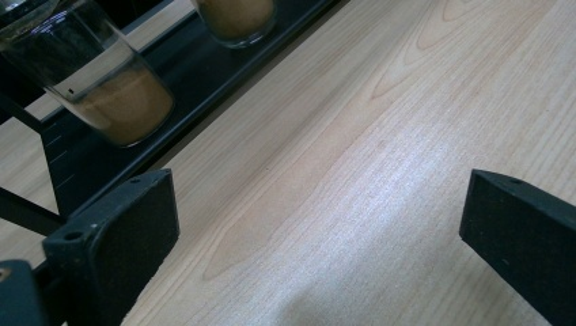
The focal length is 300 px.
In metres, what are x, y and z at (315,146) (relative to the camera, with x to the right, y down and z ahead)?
(0.014, -0.008, 0.143)

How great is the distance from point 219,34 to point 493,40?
0.168 m

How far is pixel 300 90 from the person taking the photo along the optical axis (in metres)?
0.176

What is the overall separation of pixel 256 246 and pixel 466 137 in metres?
0.095

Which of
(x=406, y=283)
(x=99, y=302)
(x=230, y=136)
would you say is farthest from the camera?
(x=230, y=136)

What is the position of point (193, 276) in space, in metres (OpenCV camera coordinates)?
(-0.038, 0.046, 0.120)

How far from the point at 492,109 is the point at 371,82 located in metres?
0.058

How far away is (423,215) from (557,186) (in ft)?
0.135

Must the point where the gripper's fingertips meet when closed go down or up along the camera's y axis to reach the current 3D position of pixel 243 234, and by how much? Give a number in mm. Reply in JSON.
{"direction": "down", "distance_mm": 24}

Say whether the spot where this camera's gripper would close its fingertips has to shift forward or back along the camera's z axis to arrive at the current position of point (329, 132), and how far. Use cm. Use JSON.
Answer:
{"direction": "forward", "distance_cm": 3.3}

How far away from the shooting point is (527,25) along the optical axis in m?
0.144

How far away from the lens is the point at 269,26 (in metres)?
0.210

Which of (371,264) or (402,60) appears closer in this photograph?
(371,264)

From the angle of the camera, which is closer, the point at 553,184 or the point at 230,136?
the point at 553,184

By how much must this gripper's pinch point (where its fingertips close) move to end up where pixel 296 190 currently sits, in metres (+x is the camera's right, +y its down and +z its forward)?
(-0.006, 0.006, 0.017)

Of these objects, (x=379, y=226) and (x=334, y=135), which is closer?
(x=379, y=226)

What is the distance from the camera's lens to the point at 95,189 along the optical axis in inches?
6.47

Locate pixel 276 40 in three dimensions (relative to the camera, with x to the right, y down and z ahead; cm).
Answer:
(-0.7, -8.4, 20.1)

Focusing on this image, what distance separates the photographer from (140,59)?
0.174 meters

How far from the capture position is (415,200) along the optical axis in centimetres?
10.7

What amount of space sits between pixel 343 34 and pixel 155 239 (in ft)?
0.589

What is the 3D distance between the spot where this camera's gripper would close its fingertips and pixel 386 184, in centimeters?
2.9

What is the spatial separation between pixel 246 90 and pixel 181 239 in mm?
106

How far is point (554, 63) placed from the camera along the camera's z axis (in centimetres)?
12.4

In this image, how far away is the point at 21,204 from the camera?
13.2 centimetres

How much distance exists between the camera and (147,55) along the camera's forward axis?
0.277 metres

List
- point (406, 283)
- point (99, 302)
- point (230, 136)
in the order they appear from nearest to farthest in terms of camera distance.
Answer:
1. point (99, 302)
2. point (406, 283)
3. point (230, 136)
